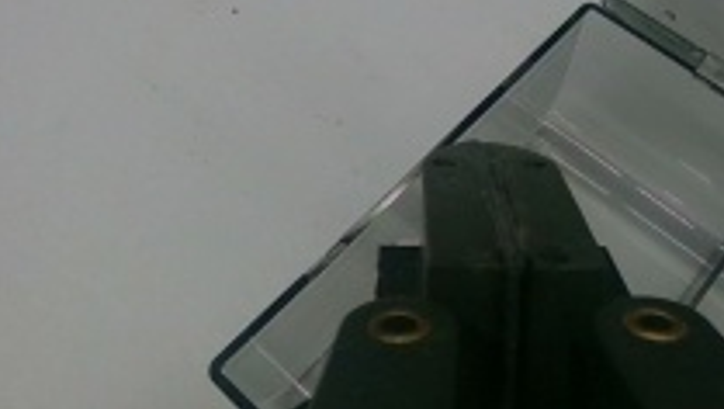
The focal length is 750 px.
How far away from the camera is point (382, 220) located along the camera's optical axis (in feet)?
0.559

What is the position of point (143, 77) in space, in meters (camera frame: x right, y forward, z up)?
(-0.065, 0.228, 0.038)

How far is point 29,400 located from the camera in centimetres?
18.4

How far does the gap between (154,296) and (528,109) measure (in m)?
0.108

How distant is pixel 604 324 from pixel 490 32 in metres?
0.180

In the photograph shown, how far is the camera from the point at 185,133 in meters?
0.219

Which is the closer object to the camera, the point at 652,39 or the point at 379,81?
the point at 652,39

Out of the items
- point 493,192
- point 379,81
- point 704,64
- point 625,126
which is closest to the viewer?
point 493,192

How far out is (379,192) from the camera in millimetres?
210

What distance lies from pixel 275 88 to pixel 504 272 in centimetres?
15.8

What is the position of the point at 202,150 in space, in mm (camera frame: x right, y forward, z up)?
(-45, 216, 16)

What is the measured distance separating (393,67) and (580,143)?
62 millimetres

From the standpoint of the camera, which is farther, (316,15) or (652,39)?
(316,15)

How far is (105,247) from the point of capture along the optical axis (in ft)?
0.663

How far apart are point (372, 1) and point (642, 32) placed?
9.7 centimetres

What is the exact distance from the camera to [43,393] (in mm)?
184

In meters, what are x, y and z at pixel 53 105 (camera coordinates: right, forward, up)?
(-0.089, 0.224, 0.029)

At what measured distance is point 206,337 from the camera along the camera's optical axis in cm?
19.0

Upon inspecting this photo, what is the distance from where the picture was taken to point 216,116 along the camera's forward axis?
0.222m

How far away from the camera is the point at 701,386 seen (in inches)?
2.45

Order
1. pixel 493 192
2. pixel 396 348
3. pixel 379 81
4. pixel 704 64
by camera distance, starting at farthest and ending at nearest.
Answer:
pixel 379 81, pixel 704 64, pixel 493 192, pixel 396 348

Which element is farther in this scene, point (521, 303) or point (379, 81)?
point (379, 81)

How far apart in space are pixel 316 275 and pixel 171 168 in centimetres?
8.1
